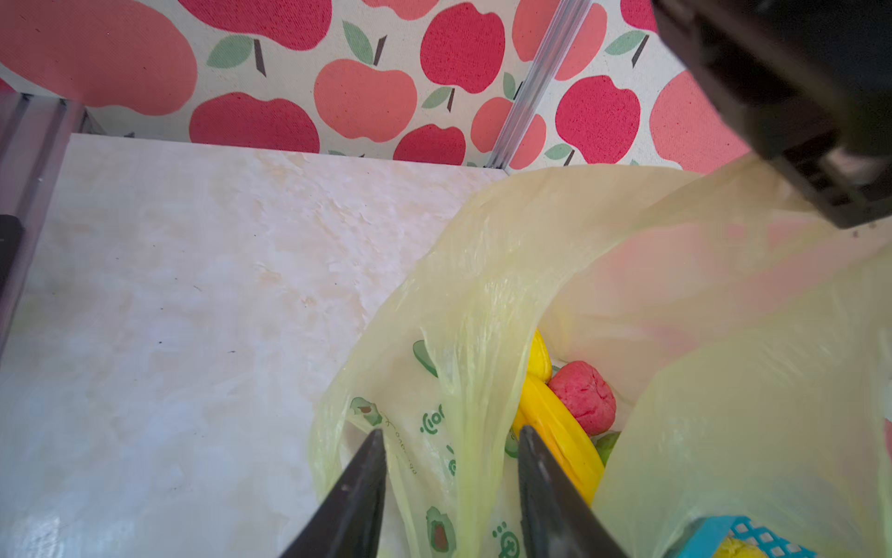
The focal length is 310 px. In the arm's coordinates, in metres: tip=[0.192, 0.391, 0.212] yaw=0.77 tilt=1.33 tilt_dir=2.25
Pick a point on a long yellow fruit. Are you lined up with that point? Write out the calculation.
Long yellow fruit: at (560, 424)
Spot straight below the gripper: (345, 556)
Offset right in the picture ≈ 0.168 m
Offset up in the picture ≈ 0.087 m
Picture right, in the arm's axes = (cos(yaw), sin(yaw)) = (cos(0.77), sin(0.77)) = (0.718, 0.696)
Picture up, in the arm's axes = (-sin(yaw), cos(yaw)) = (-0.696, 0.718)
Move = offset right * picture right + offset up * picture up = 0.168 * (0.718, 0.696) + 0.087 * (-0.696, 0.718) = (0.060, 0.179) m
Target = tip + move = (0.192, 0.391) + (0.060, 0.179) = (0.252, 0.570) m
Distance to move = sqrt(0.060^2 + 0.179^2) = 0.189 m
Lined up (within 0.02 m)? 0.189 >= 0.02, so no
